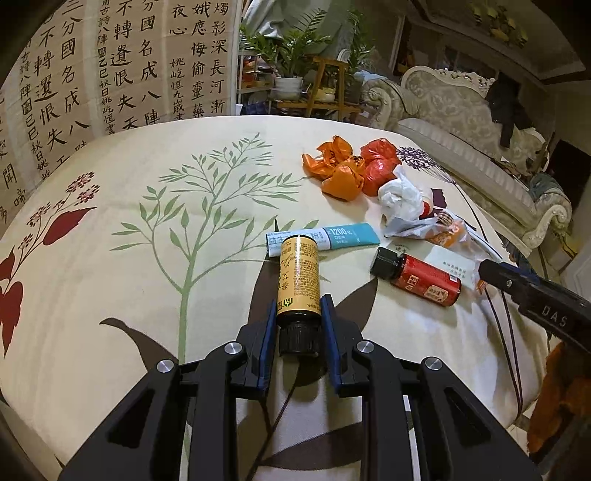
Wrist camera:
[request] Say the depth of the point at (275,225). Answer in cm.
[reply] Around 18.2 cm.
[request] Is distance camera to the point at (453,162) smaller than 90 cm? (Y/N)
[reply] N.
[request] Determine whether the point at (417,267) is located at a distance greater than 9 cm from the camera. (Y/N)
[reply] Y.
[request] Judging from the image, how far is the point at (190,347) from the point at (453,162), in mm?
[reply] Around 1658 mm.
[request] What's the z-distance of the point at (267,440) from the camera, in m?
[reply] Around 0.082 m.
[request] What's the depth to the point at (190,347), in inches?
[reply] Around 4.3 in.
